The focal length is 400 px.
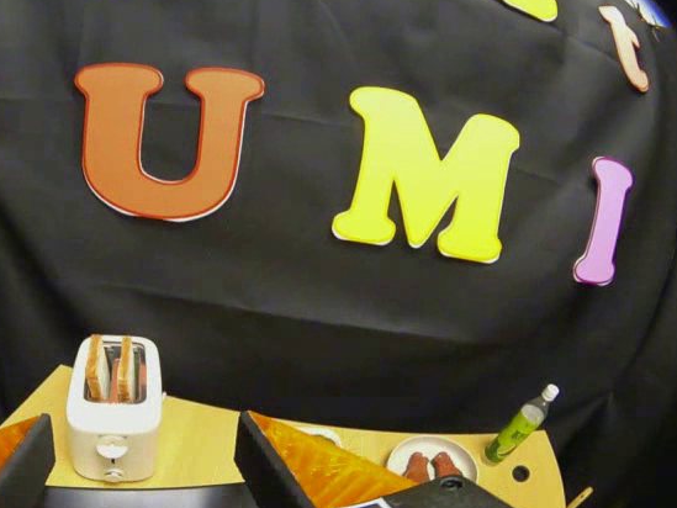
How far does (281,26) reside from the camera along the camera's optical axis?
53.7 centimetres

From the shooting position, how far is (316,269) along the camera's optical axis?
682 mm

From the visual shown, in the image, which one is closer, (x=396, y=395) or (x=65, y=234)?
(x=65, y=234)

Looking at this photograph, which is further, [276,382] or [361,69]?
[276,382]

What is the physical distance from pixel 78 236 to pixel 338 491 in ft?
2.196

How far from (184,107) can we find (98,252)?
327 mm

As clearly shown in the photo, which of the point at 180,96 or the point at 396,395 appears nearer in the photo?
the point at 180,96

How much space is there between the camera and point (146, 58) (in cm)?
50.7

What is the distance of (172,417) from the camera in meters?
0.550

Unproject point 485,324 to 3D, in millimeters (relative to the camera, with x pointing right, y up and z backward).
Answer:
(326, -157, -788)

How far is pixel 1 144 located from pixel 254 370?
2.218 feet

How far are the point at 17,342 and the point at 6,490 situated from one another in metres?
0.805

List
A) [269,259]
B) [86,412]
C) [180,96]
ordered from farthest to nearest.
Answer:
[269,259] → [180,96] → [86,412]

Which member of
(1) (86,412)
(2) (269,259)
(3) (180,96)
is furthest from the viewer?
(2) (269,259)

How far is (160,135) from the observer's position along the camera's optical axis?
0.558m

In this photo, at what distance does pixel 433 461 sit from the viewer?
59.9cm

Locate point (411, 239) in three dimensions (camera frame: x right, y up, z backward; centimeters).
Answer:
(13.3, 2.8, -70.3)

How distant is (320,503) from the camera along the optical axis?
0.087 meters

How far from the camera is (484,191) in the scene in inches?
27.43

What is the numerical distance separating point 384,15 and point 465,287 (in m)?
0.558

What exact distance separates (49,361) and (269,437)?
784mm

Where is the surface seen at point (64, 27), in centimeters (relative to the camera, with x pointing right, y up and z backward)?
(-40.5, 45.8, -44.6)

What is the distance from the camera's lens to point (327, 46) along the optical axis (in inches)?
22.19
